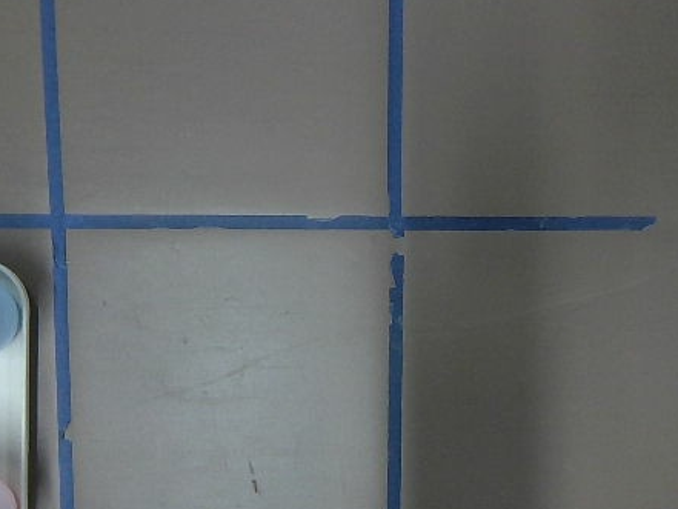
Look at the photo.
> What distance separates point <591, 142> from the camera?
Its depth is about 50.0 centimeters.
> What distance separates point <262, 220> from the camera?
Estimated at 51.2 centimeters.
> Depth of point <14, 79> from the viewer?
About 51.0 centimeters from the camera.
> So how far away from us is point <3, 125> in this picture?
That's 51.3 centimeters.
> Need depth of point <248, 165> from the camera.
About 50.9 centimeters from the camera.
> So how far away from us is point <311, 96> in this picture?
It's roughly 50.4 centimeters from the lens.
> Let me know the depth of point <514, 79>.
About 49.9 centimeters from the camera.
